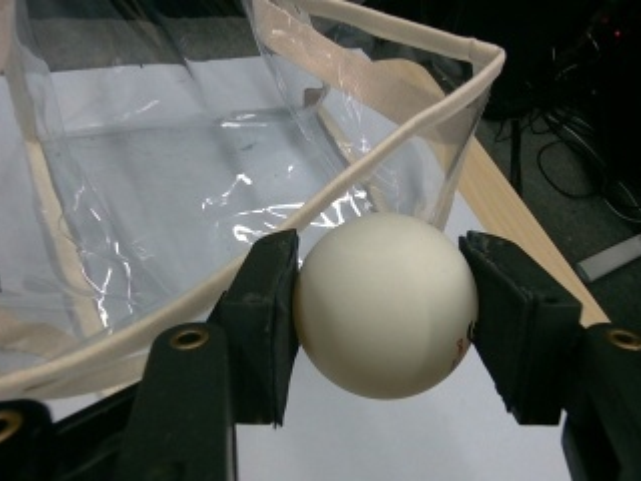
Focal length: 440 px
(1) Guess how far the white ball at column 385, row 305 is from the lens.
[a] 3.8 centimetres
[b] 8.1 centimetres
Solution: [b]
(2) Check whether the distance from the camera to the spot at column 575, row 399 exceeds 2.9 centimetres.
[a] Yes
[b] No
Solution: [a]
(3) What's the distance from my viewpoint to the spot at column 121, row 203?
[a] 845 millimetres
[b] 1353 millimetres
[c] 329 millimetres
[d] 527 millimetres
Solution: [c]
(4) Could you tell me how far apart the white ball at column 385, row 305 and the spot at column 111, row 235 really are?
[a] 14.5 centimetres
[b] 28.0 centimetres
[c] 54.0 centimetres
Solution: [b]
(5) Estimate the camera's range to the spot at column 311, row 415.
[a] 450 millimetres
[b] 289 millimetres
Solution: [b]
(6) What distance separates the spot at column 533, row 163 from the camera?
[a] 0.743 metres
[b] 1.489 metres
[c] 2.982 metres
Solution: [b]
